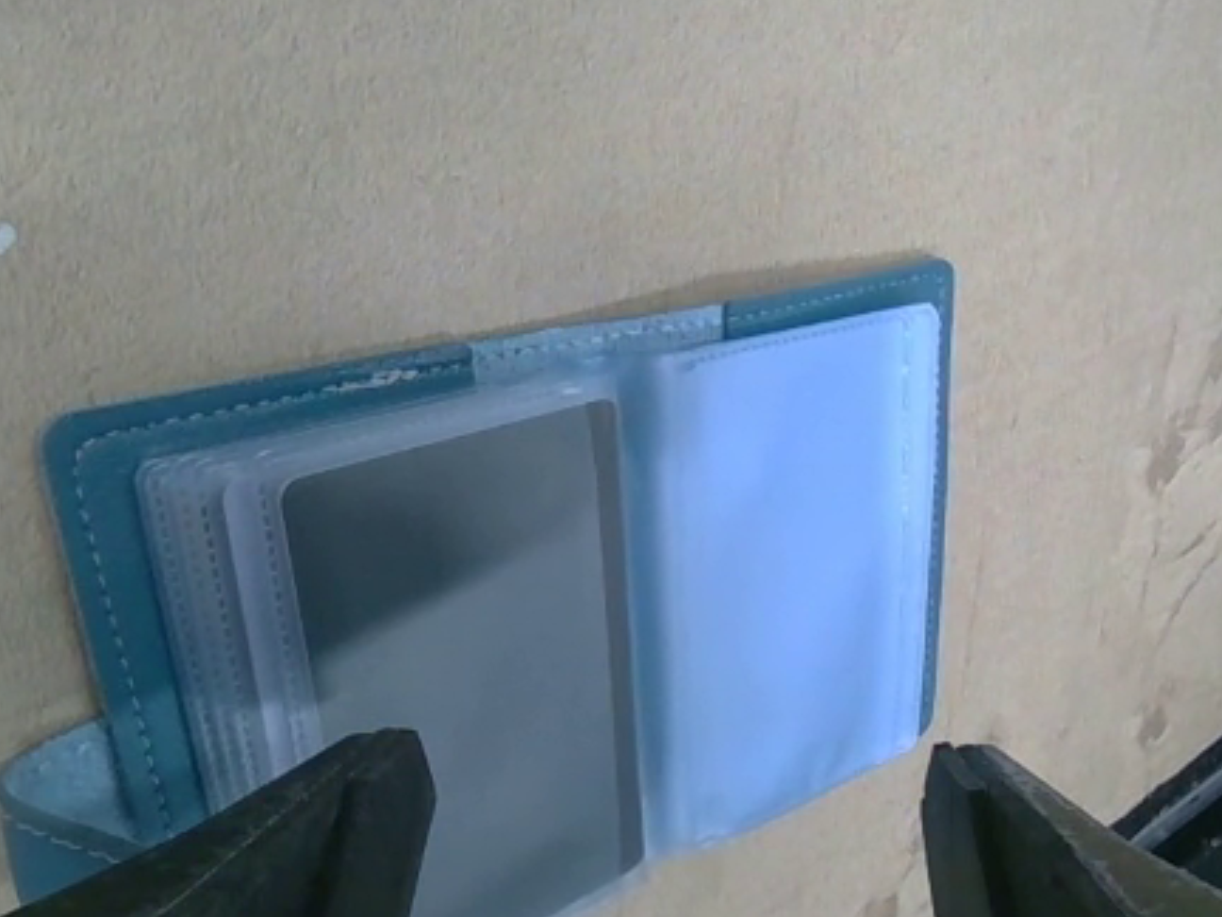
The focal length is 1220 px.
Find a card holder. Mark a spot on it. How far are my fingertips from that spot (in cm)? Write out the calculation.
Where the fingertips would meet: at (673, 763), depth ~ 14.8 cm
Card holder: at (564, 541), depth ~ 18.5 cm
Forward = object depth - fingertip depth = 18.5 - 14.8 = 3.7 cm
Right of the fingertips ~ -1.8 cm
Down from the fingertips ~ -2.7 cm
Straight-line distance = sqrt(forward**2 + right**2 + down**2) = sqrt(3.7**2 + (-1.8)**2 + (-2.7)**2) = 4.9 cm
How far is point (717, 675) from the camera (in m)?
0.218
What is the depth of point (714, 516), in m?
0.206
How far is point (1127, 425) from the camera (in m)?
0.291
